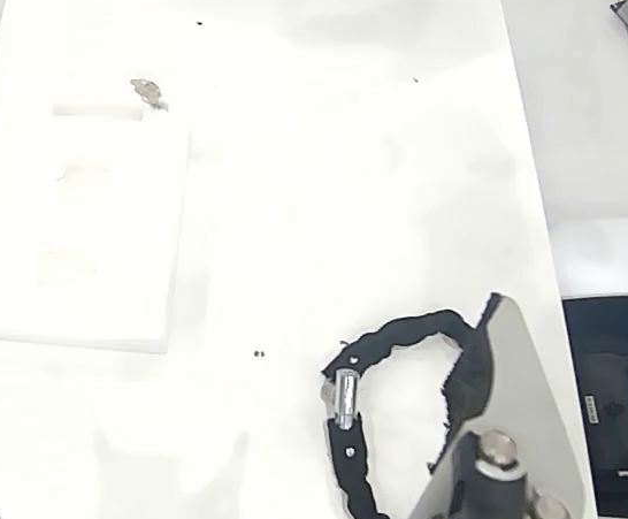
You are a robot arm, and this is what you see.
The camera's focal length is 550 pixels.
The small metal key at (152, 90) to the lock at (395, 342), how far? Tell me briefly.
The small metal key at (152, 90) and the lock at (395, 342) sit about 13.6in from each other.
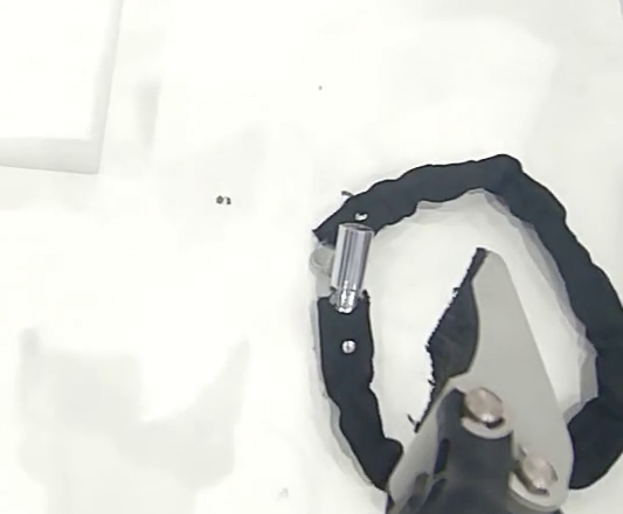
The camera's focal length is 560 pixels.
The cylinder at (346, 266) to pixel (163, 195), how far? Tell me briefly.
The cylinder at (346, 266) and pixel (163, 195) sit about 4.7in from each other.
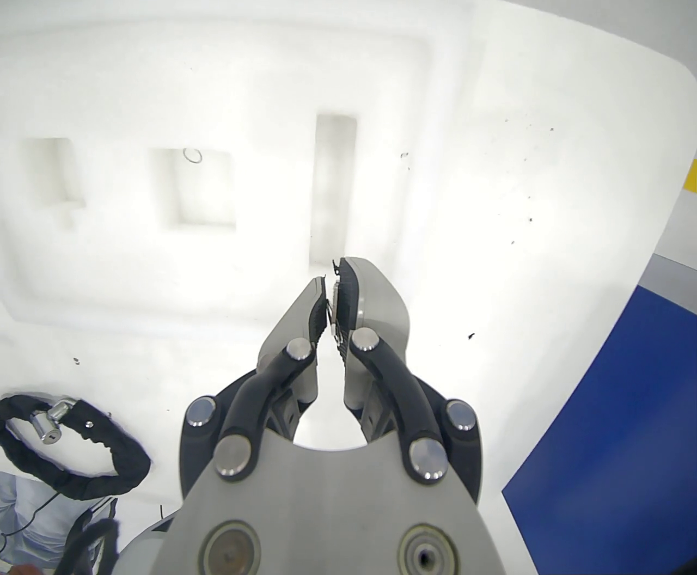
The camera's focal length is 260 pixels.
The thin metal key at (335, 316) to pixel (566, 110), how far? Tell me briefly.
The thin metal key at (335, 316) and pixel (566, 110) sit about 8.4in from each other.
